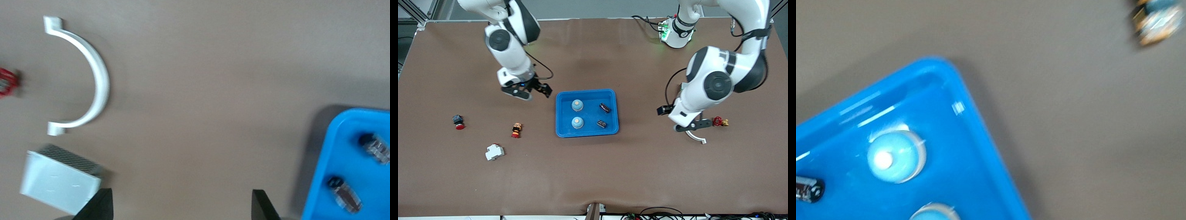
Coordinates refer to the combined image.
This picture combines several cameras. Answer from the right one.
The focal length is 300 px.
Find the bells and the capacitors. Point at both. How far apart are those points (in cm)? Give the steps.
Bells: at (896, 157), depth ≈ 32.8 cm
Capacitors: at (798, 188), depth ≈ 35.2 cm
Gap across the image ≈ 13.3 cm
Depth gap = 35.2 - 32.8 = 2.4 cm
Straight-line distance = √(gap across the image² + depth gap²) = √(13.3² + 2.4²) = 13.5 cm
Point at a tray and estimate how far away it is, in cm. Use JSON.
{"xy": [1013, 190], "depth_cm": 32.9}
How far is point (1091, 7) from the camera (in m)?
0.332
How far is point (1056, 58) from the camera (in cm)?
34.1
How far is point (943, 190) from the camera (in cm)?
36.7
